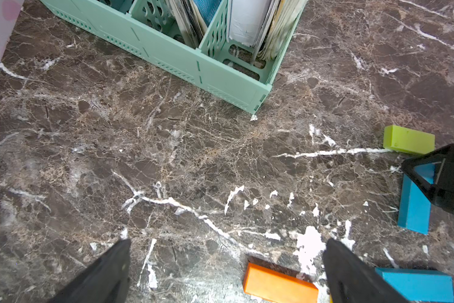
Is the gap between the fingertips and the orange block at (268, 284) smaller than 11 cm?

No.

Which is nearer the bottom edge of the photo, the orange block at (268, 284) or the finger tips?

The orange block at (268, 284).

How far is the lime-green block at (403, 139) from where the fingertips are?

Around 30.8 cm.

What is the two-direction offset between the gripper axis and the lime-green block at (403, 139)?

24.4 cm right and 4.2 cm down.

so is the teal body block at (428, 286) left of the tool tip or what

No.

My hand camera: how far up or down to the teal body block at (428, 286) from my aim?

18.2 cm down.

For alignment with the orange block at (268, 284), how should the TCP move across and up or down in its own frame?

5.2 cm right and 17.7 cm down.

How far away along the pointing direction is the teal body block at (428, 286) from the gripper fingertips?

Around 8.5 cm.

